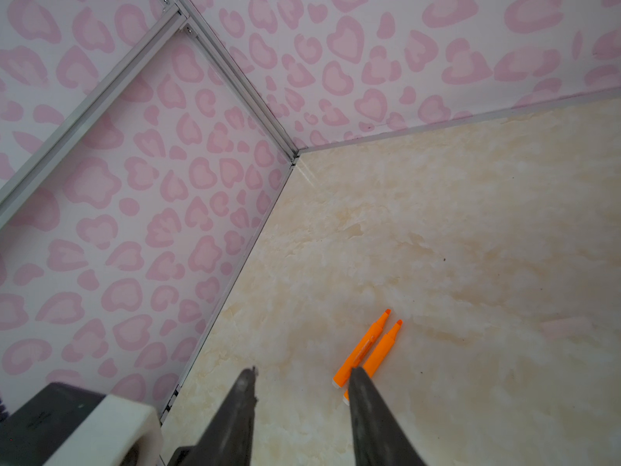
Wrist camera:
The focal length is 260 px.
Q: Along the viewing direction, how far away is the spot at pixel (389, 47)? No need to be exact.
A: About 18 inches from the camera.
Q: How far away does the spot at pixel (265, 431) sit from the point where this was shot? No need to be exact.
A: The camera is 15 inches from the spot at pixel (265, 431).
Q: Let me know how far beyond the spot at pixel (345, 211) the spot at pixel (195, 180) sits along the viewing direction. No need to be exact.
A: Looks like 3 inches.
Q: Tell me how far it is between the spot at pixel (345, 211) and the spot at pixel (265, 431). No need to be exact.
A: approx 15 inches
